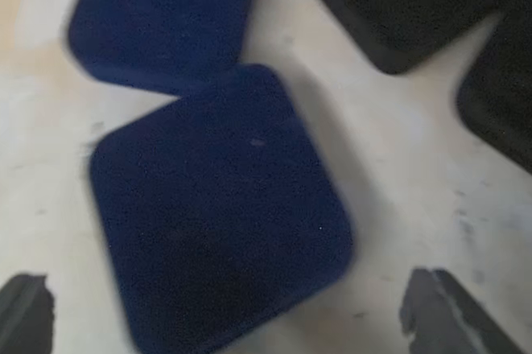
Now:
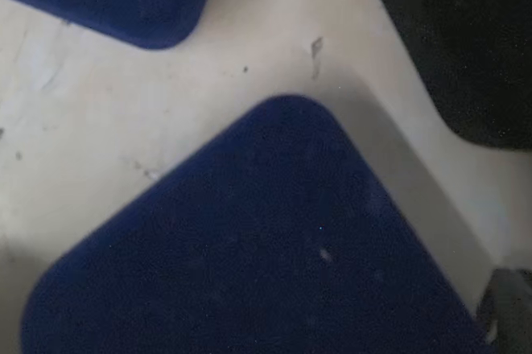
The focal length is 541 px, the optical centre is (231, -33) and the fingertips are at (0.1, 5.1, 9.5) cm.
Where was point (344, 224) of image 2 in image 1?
[272, 128]
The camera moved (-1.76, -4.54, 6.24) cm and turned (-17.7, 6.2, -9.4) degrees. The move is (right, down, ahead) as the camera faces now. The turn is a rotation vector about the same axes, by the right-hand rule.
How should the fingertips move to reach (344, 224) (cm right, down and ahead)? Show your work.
In image 1: (272, 128)
Lens distortion: small
Without the rotation = (272, 128) rotated by (17.7, -6.2, 9.4) degrees = (200, -44)
Parallax in y = -44 - 224 = -268 px
Pixels from centre = -44 - (-33) = -11 px
Depth = (focal length * move down - pixels from centre * move ahead) / parallax = (541 * (-4.54) - (-11) * 6.24) / (-268) = (-2456.14 - (-68.64)) / (-268) = -2387.5 / (-268) = 8.9 cm
Right of the camera ~ 1.9 cm
Down from the camera ~ 3.9 cm
From the fingertips = (right, down, depth) - fingertips = (1.9, 3.9, 8.9) - (0.1, 5.1, 9.5) = (1.8, -1.2, -0.6) cm
Between the fingers? maybe
